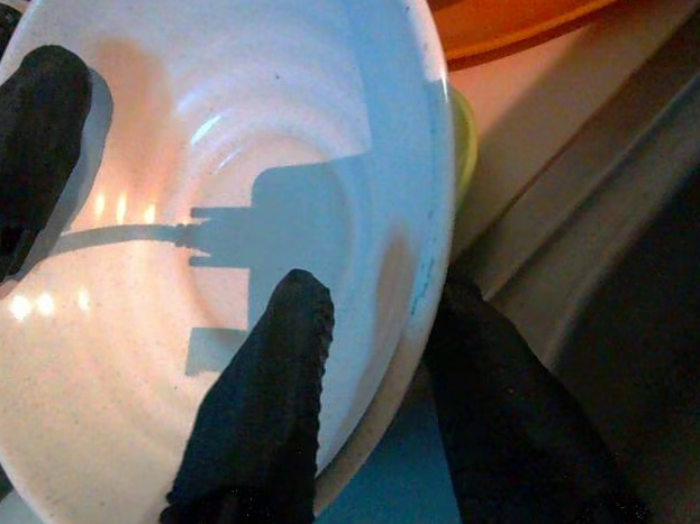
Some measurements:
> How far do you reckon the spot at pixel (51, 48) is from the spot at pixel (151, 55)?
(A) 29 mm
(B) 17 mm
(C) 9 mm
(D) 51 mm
(A)
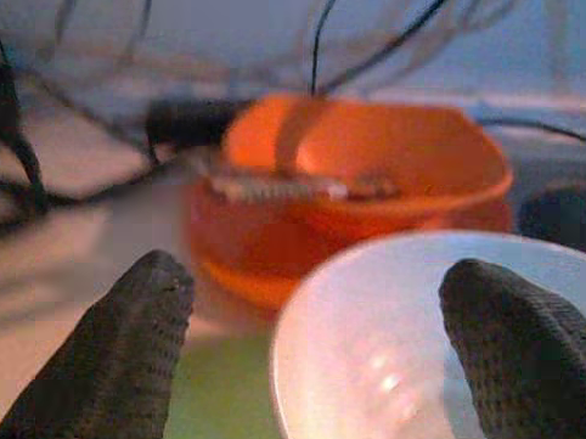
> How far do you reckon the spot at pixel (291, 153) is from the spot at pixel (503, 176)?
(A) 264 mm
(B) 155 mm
(B)
